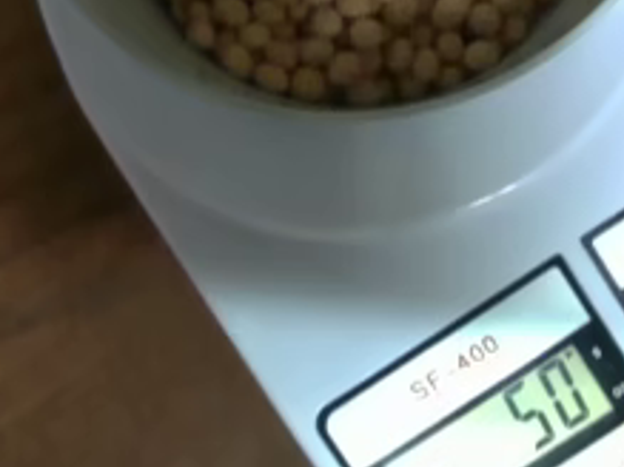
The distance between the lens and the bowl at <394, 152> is 7.1 inches.
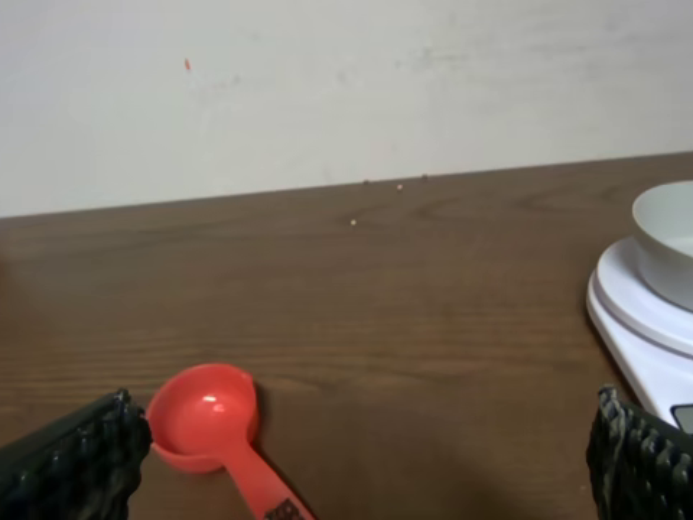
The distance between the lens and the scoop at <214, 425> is 11.7 inches.
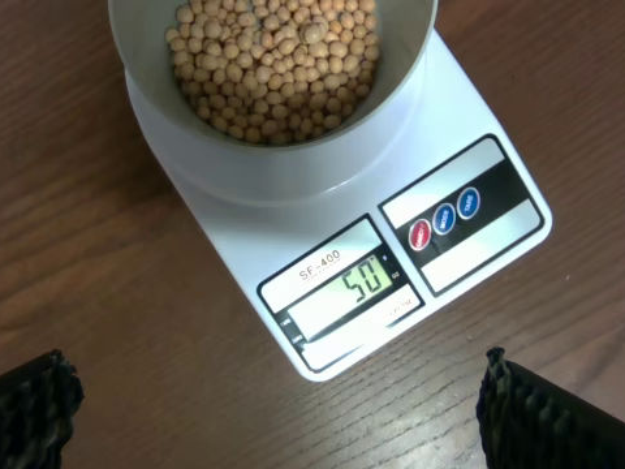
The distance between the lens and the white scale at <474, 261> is 8.6 inches.
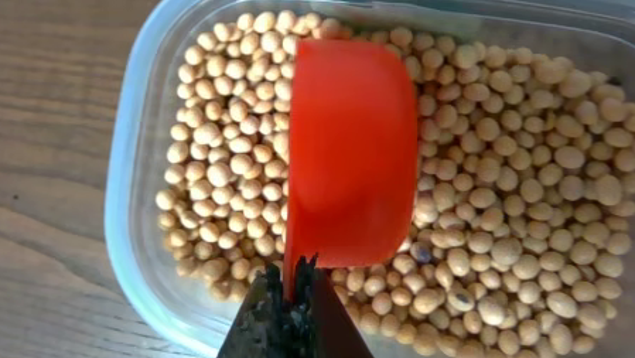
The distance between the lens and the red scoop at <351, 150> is 4.2 inches.
